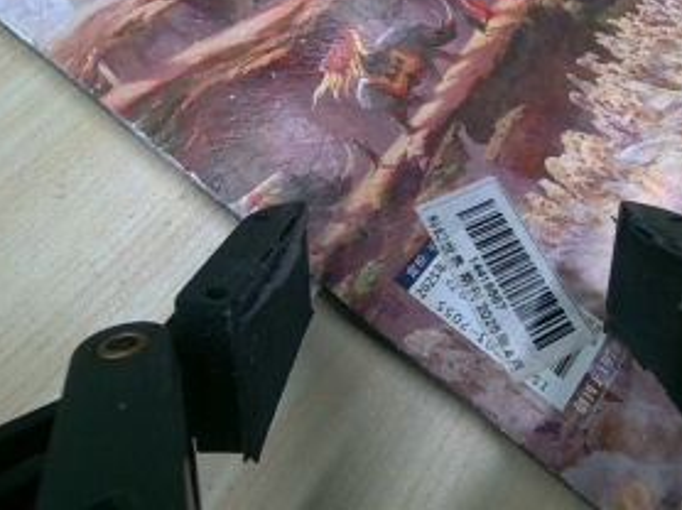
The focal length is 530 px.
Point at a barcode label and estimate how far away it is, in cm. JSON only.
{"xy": [504, 283], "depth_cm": 11.2}
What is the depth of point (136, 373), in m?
0.057
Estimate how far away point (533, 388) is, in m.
0.104
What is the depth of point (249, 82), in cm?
12.6
